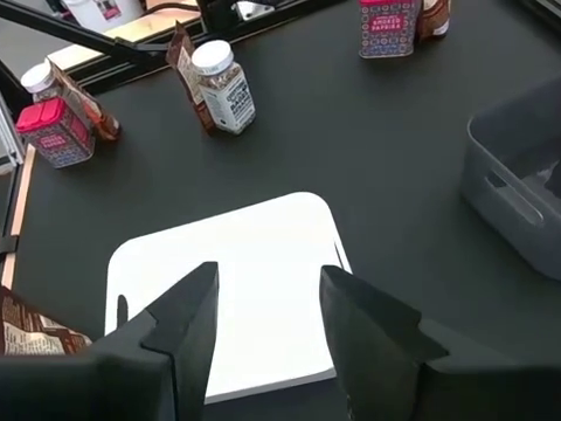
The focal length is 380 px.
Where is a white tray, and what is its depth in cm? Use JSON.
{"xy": [235, 281], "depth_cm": 30.0}
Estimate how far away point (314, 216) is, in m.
0.301
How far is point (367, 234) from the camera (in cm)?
37.0
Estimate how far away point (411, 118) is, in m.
0.428
